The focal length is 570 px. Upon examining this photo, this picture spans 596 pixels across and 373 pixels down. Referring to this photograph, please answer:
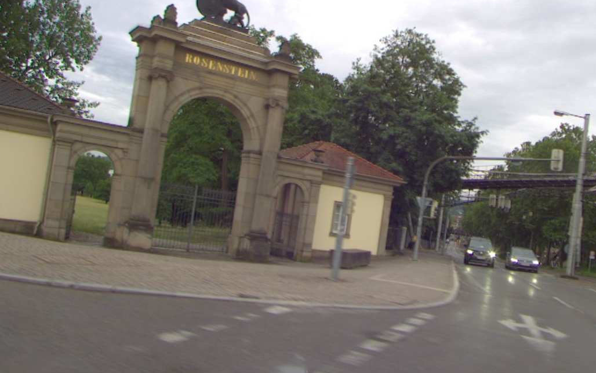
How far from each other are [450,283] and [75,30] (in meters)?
35.2

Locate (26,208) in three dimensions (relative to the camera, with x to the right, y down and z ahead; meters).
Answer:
(-10.38, 0.83, 23.28)

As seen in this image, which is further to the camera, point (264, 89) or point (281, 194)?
point (281, 194)

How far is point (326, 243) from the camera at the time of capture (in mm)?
29503

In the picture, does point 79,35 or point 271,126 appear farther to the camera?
point 79,35

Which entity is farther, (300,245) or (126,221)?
(300,245)

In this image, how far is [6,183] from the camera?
23.0m

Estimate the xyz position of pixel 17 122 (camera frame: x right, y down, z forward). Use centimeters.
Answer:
(-1053, -234, 2289)

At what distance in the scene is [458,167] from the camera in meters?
32.7

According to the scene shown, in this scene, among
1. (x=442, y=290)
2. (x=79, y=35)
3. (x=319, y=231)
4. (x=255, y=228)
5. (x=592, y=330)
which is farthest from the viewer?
(x=79, y=35)

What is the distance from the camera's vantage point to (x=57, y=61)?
38644 mm

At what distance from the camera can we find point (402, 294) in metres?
10.2

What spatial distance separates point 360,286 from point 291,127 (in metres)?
33.3

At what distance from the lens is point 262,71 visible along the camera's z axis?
25.2 m

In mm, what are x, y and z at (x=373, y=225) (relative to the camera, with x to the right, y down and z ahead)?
(4168, 2051, 30900)

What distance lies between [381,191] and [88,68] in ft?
77.7

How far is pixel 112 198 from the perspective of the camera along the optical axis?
23.2 meters

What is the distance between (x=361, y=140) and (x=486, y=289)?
21.9m

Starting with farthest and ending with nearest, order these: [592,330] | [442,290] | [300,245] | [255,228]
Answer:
[300,245], [255,228], [442,290], [592,330]

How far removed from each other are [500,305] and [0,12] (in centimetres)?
3877

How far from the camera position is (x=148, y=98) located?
23289 millimetres

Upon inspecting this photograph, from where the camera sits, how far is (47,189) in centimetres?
2355

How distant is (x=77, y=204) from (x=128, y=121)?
399 centimetres
